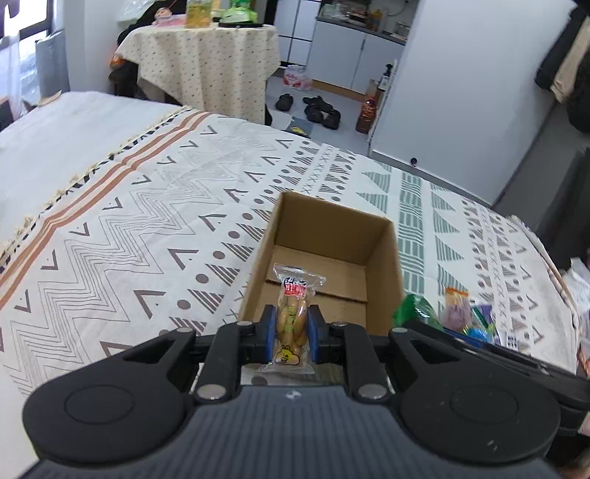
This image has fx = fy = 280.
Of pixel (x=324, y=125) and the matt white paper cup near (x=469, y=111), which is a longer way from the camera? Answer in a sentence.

No matt white paper cup in view, so I can't say.

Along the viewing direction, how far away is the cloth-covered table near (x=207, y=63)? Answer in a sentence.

Seen from the camera, the cloth-covered table near (x=207, y=63) lies at a depth of 699 mm.

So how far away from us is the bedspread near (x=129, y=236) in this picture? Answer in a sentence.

Measured from the camera, the bedspread near (x=129, y=236) is 375 mm away.

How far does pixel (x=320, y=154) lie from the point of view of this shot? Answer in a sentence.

From where the picture was taken, pixel (x=320, y=154) is about 641 mm away.

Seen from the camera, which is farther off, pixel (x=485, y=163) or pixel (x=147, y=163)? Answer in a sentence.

Between pixel (x=485, y=163) and pixel (x=147, y=163), the greater distance from the camera belongs to pixel (x=485, y=163).

